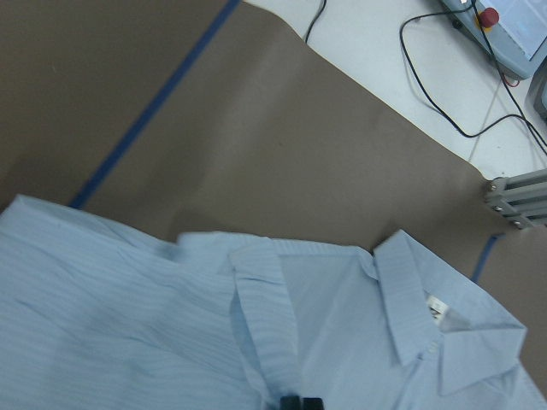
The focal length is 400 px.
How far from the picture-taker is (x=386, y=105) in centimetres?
44.7

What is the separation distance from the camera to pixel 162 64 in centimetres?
36.9

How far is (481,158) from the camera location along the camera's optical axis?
0.623 meters

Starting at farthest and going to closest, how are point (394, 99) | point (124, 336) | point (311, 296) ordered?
1. point (394, 99)
2. point (311, 296)
3. point (124, 336)

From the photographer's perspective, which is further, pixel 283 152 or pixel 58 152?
pixel 283 152

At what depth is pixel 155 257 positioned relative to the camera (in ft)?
0.981

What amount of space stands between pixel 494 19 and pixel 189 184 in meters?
0.562

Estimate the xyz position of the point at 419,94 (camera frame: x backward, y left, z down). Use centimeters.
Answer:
(-60.3, -22.0, -17.1)

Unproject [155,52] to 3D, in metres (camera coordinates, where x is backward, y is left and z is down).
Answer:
(-0.368, 0.109, -0.144)

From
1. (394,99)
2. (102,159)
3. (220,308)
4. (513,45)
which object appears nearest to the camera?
(220,308)

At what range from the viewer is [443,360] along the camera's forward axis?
0.419 meters

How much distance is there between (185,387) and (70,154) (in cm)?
20.9

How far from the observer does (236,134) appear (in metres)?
0.382

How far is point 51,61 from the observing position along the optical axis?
336 millimetres

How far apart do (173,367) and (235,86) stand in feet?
0.847

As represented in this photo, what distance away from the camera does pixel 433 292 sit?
16.87 inches

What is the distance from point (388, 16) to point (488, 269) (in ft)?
1.308

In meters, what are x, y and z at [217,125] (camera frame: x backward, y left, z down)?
(-0.377, 0.053, -0.077)

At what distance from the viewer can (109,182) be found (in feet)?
1.105

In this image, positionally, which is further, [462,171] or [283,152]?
[462,171]

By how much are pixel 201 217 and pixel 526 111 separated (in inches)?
24.13

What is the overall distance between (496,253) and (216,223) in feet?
1.091

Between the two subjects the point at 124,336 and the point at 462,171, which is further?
the point at 462,171
